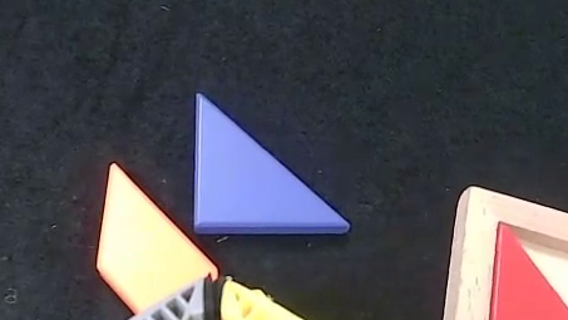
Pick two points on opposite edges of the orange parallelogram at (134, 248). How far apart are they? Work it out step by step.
Actual size ≈ 2.7 cm
Edges: (104, 278), (167, 217)
Size in pixels = √((167 − 104)² + (278 − 217)²) = 88 px
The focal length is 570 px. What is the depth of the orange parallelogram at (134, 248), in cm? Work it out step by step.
Distance = focal length × actual size / size in pixels = 570 × 2.7 / 88 = 17.5 cm
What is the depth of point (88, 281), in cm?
17.6
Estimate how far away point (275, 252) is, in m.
0.183
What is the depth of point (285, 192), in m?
0.186
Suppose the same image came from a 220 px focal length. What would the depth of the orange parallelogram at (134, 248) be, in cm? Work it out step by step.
Distance = focal length × actual size / size in pixels = 220 × 2.7 / 88 = 6.8 cm
